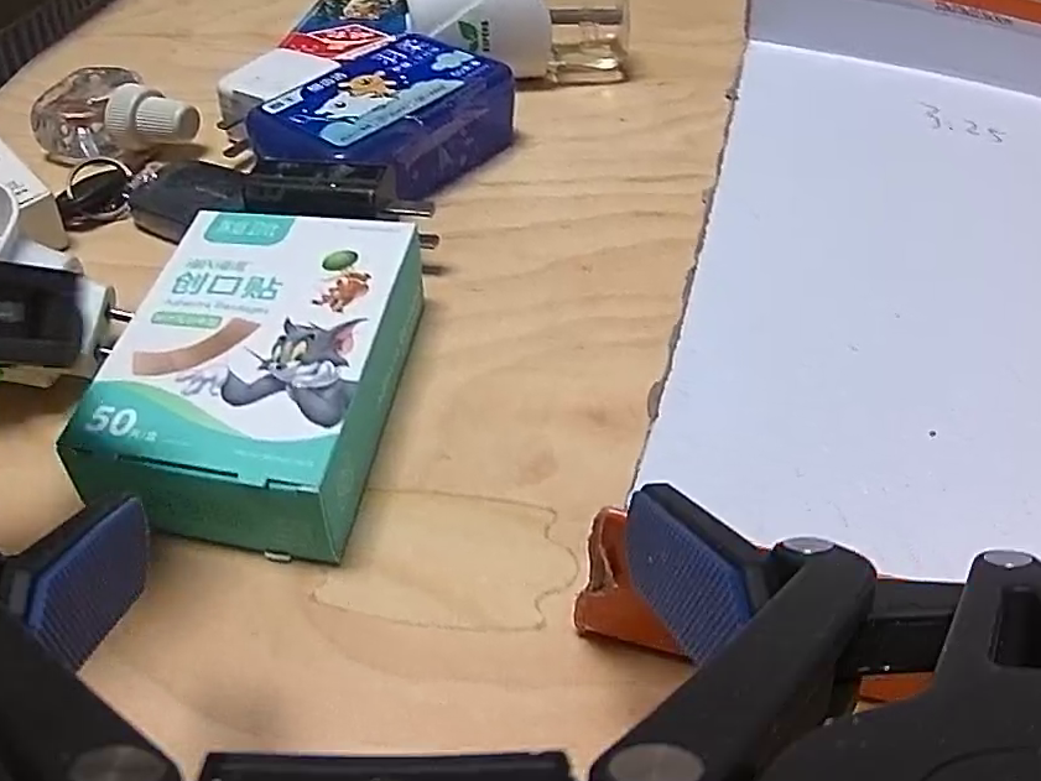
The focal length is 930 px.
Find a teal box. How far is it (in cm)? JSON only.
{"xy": [239, 405], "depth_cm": 21.6}
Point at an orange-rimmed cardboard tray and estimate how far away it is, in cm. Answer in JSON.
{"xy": [1009, 287], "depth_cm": 23.9}
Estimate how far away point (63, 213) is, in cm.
33.6
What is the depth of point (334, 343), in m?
0.23
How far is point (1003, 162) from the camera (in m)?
0.29
